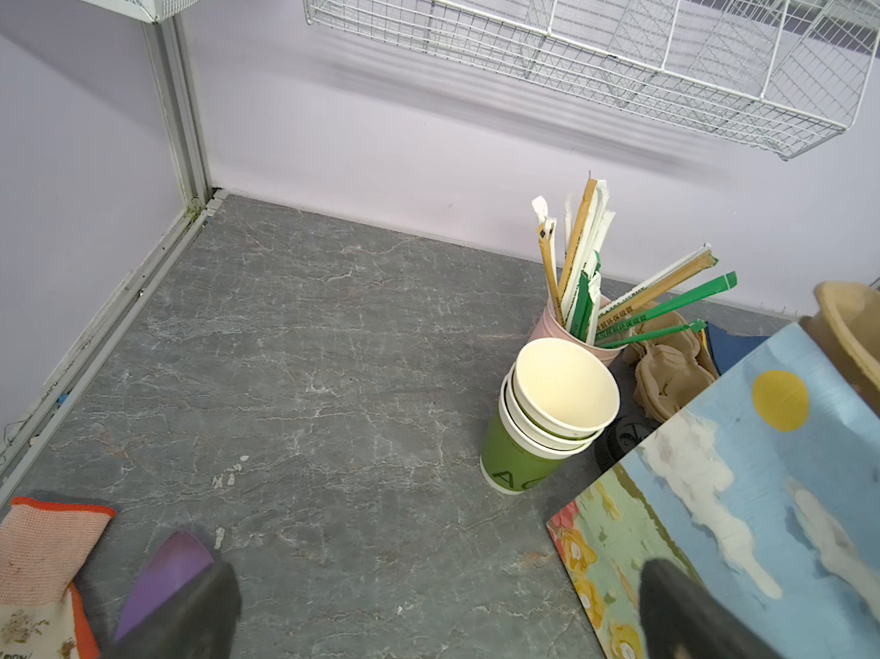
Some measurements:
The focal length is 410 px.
Query: If the soiled work glove at [6, 602] and the purple trowel at [169, 568] traded places in a tray, with the purple trowel at [169, 568] moving to where the soiled work glove at [6, 602] is, which way in the image would the purple trowel at [169, 568] move, left or right?
Result: left
Query: Nudging the soiled work glove at [6, 602] so it sits nearer the image's vertical centre line means moving it which way, right or left?
Result: right
Query: Would at least one of these be false in the camera view: 'the purple trowel at [169, 568] is left of the gripper', 'the gripper is right of the purple trowel at [169, 568]'?
Result: no
